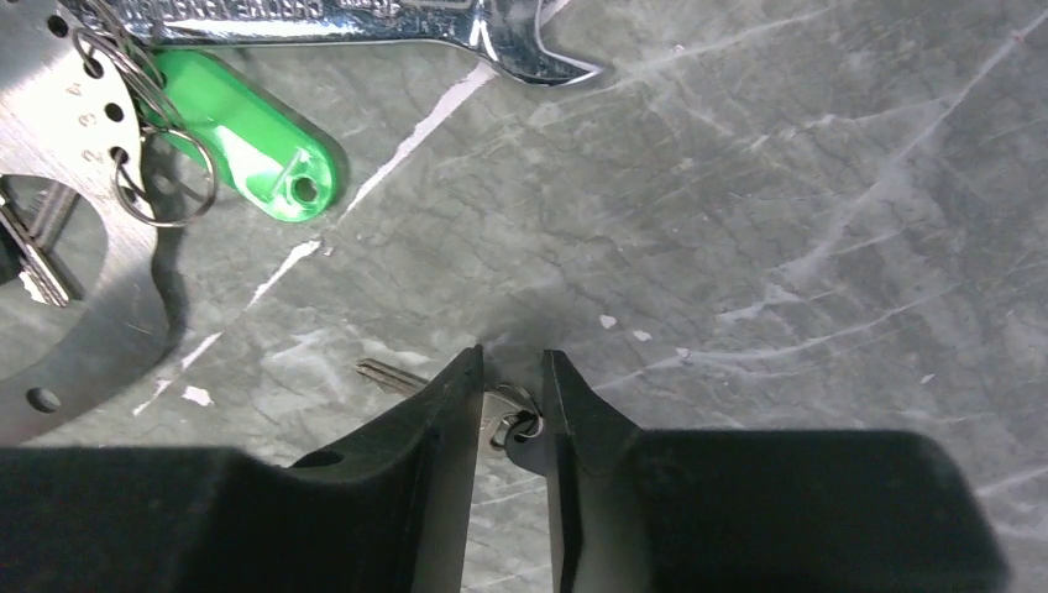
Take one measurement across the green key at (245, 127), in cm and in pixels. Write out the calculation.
Real span ≈ 2.0 cm
Edge pixels: (216, 163), (266, 101)
Span in the image = √((266 - 216)² + (163 - 101)²) = 80 px
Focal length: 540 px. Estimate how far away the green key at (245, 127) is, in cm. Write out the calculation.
Depth = focal length · real span / span in the image = 540 · 2.0 / 80 = 13.5 cm
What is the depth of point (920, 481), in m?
0.032
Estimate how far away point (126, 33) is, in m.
0.118
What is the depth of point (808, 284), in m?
0.146
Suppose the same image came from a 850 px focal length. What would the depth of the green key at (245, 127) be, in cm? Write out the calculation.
Depth = focal length · real span / span in the image = 850 · 2.0 / 80 = 21.2 cm
